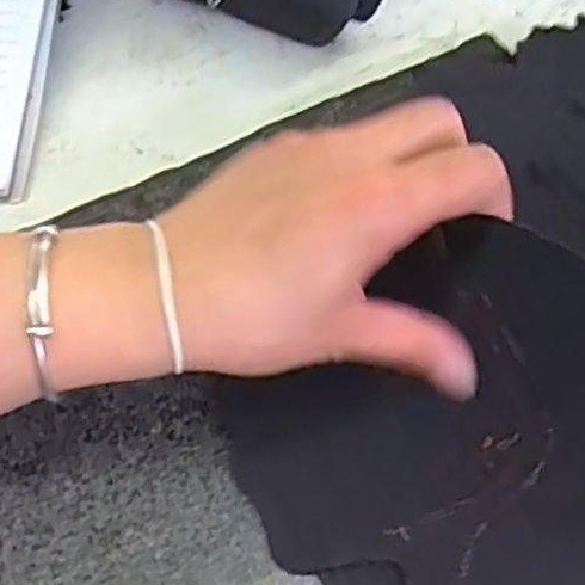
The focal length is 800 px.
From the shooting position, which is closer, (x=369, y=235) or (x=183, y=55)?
(x=369, y=235)

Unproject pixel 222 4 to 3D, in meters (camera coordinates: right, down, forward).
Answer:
(-0.040, -0.164, 0.453)

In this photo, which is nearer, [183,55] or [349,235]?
[349,235]

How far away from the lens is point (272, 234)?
0.260 meters

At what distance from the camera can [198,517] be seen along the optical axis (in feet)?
0.996

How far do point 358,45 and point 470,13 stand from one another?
7.4 cm

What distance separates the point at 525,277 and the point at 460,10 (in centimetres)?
24.6

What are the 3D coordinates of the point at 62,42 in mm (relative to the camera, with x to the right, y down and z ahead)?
(-136, -148, 464)

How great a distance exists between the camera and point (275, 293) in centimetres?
26.3

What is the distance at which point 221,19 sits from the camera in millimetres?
466

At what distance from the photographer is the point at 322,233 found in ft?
0.858

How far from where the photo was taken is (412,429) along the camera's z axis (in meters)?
0.316

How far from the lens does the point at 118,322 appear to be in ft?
0.851

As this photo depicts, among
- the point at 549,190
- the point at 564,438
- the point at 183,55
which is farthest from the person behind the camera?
the point at 183,55

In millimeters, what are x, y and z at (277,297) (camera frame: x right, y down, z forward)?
(-5, 2, 264)

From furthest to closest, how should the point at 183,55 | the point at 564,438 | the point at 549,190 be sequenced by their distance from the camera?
the point at 183,55 > the point at 549,190 > the point at 564,438

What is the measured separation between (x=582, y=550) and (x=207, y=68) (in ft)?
1.020

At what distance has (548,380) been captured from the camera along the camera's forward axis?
307 mm

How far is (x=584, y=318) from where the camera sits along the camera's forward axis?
0.300 metres

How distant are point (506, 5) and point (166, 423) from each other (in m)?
0.329

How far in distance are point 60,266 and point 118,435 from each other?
0.293ft

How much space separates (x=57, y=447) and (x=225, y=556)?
0.080m

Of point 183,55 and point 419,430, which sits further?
point 183,55
